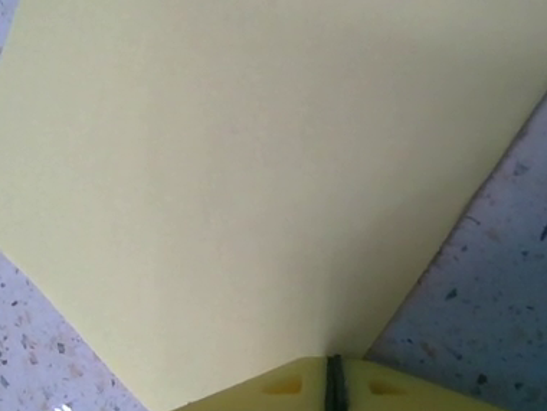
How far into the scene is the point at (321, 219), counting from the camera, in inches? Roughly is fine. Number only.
4
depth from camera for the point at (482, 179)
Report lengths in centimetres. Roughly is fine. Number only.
8
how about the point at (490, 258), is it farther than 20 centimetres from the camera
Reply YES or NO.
NO
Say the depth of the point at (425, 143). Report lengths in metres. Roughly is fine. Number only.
0.08
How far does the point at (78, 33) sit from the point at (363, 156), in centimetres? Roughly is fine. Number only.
6
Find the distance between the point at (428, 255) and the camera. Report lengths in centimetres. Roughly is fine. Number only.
8
